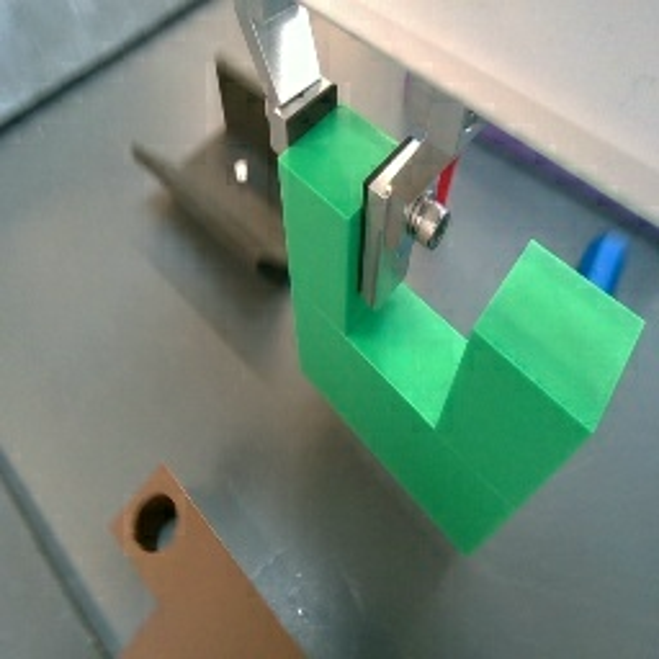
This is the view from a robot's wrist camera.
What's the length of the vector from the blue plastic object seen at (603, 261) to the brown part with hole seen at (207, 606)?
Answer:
About 26.5 cm
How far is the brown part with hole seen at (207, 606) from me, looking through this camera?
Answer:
About 9.7 cm
